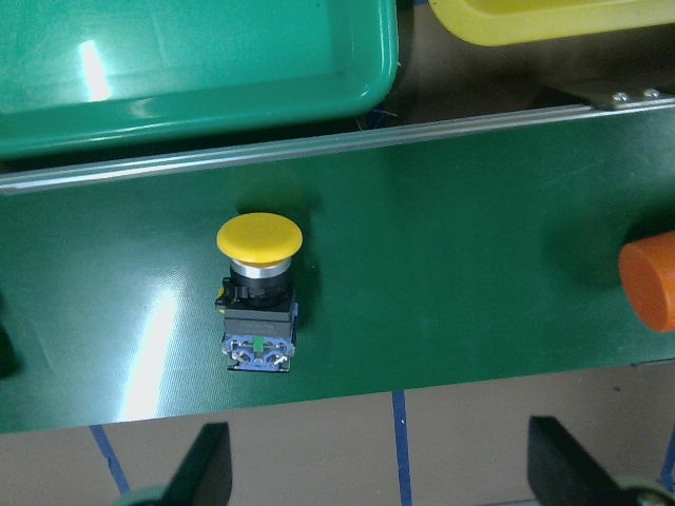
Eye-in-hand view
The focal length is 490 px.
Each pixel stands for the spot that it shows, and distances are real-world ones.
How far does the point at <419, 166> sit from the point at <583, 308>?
12.7 centimetres.

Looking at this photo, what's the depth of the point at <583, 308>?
27.0 centimetres.

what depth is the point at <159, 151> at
27.3 centimetres.

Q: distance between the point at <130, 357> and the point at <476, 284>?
19.4 centimetres.

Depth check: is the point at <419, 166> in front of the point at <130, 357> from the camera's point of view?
Yes.

